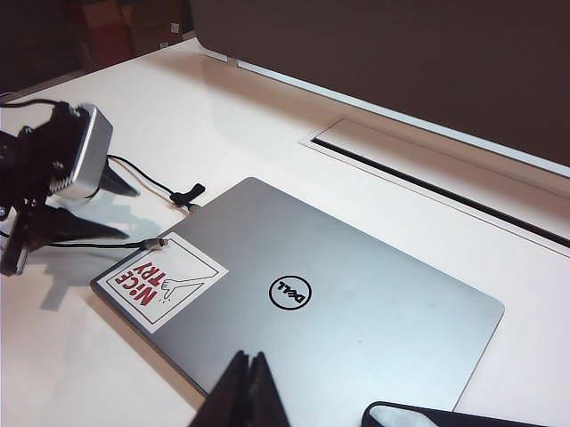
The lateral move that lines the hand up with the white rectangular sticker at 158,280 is 12.4 cm to the left.
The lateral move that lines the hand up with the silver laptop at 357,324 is 6.4 cm to the right.
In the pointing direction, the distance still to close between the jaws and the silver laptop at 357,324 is 19.2 cm.
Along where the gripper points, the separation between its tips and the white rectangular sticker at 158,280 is 23.8 cm.
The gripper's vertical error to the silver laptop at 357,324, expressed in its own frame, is 18.9 cm down.
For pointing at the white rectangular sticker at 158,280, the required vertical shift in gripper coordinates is down.
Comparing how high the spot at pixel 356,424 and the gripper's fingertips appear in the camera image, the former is lower.
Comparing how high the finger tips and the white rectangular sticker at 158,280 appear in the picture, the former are lower.
